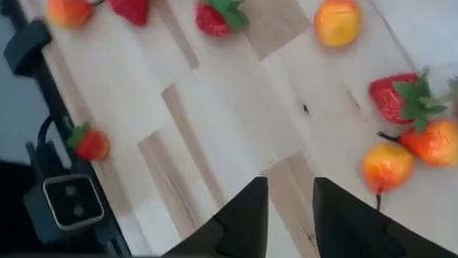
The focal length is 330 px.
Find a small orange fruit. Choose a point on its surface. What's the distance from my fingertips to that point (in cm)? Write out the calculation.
Where the fingertips would meet: at (292, 189), depth ~ 10.9 cm
Small orange fruit: at (388, 161), depth ~ 19.8 cm
Ahead = object depth - fingertip depth = 19.8 - 10.9 = 8.9 cm
Right of the fingertips ~ 6.6 cm
Down from the fingertips ~ -0.2 cm
Total distance = sqrt(ahead**2 + right**2 + down**2) = sqrt(8.9**2 + 6.6**2 + (-0.2)**2) = 11.1 cm
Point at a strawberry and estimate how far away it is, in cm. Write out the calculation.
Location: (220, 18)
Opposite edges: (195, 8), (238, 8)
Apparent size = 238 - 195 = 43 px
Real size ~ 3.0 cm
Depth = focal length * real size / apparent size = 330 * 3.0 / 43 = 23.0 cm
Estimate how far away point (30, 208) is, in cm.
25.4
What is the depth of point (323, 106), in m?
0.24
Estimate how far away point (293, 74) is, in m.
0.24
